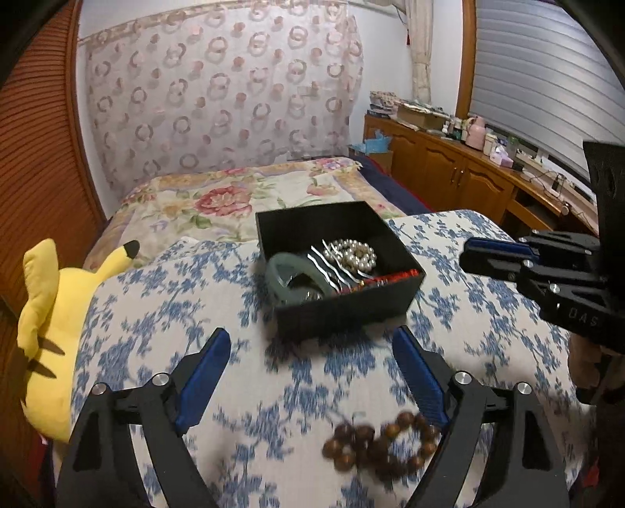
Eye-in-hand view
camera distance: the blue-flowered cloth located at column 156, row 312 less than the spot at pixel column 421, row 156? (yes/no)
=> yes
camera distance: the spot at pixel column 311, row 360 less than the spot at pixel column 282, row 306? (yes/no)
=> no
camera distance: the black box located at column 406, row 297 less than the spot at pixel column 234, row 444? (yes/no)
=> no
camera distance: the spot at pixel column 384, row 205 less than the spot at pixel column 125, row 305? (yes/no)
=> no
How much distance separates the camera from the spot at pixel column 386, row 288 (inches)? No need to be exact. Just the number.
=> 7
